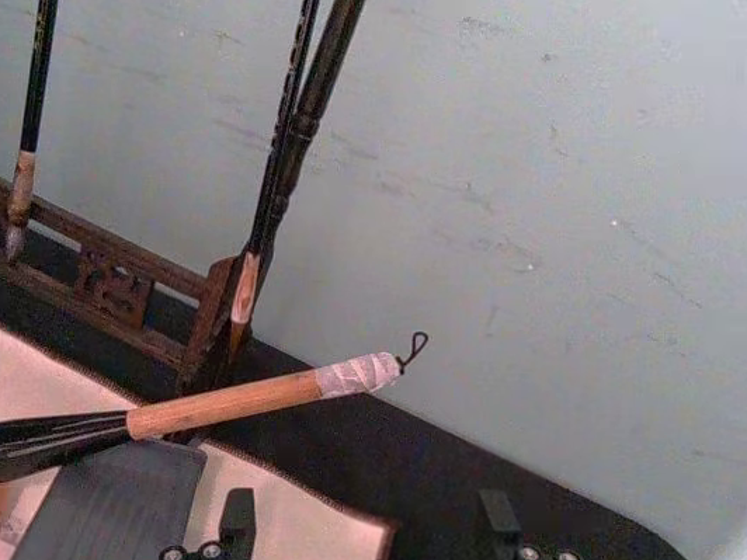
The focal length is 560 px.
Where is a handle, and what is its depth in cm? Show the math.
Location: (369, 372)
Edges: (127, 423), (398, 367)
Size in the image = sqrt((398 - 127)^2 + (423 - 367)^2) = 277 px
Physical size: about 11.5 cm
Distance = focal length * physical size / size in the image = 560 * 11.5 / 277 = 23.2 cm
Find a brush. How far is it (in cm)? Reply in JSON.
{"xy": [24, 176], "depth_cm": 29.7}
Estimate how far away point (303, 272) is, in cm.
45.9
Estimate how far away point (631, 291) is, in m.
0.394
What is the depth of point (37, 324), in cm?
38.2
